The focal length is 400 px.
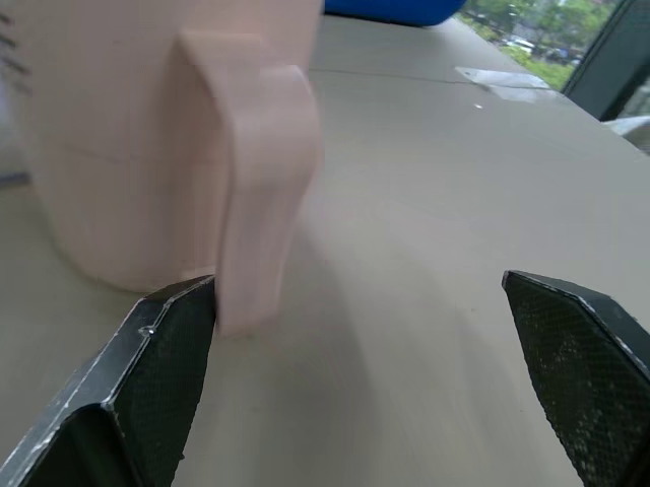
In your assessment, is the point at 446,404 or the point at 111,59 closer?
the point at 111,59

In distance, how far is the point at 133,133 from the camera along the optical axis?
0.084 metres

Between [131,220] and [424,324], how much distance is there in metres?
0.096

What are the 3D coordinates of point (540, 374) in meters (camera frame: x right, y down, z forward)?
(0.046, 0.028, 0.083)

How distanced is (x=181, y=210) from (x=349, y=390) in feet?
0.220

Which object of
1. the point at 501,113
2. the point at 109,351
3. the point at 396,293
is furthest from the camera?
the point at 501,113

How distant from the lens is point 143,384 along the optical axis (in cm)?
6.2

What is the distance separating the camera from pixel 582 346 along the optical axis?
0.232 feet

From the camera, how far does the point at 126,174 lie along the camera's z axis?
0.299ft

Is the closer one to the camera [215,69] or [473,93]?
[215,69]

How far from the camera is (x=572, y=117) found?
354 mm

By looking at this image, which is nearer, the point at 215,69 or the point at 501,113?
the point at 215,69

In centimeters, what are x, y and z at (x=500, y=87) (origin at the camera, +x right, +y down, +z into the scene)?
(16.6, -14.4, 36.6)

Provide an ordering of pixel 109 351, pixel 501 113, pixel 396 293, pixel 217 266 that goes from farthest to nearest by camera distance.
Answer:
pixel 501 113, pixel 396 293, pixel 217 266, pixel 109 351

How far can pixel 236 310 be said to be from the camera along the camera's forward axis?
0.313 feet

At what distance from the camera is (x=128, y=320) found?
0.224 ft

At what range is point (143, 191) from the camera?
0.094 m

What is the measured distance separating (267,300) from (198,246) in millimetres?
24

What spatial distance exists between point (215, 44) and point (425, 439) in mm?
108

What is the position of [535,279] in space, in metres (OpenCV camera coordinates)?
(0.049, 0.008, 0.090)

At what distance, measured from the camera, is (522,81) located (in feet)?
1.304

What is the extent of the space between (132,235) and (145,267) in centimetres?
1.1

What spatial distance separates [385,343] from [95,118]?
0.100 m
